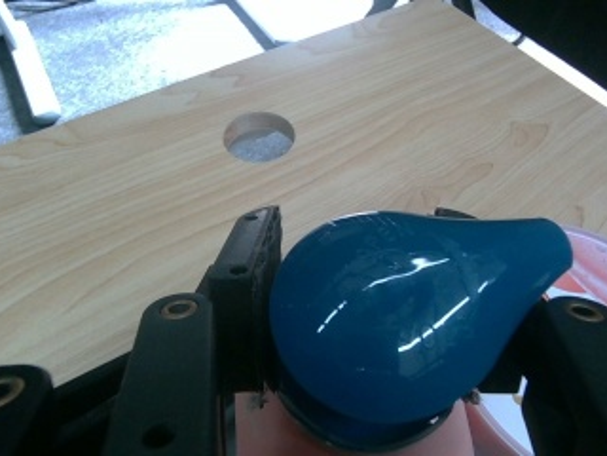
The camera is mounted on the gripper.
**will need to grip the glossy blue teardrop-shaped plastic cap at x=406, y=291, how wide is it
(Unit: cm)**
Close to 4.7 centimeters.

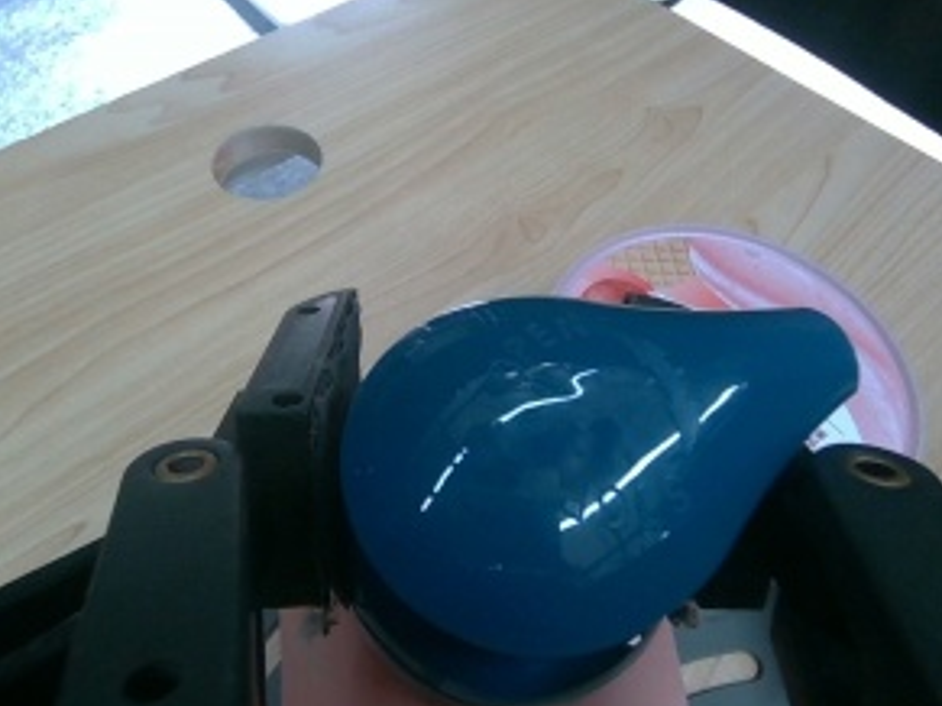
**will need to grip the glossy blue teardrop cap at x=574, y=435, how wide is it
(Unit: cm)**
Close to 4.6 centimeters.

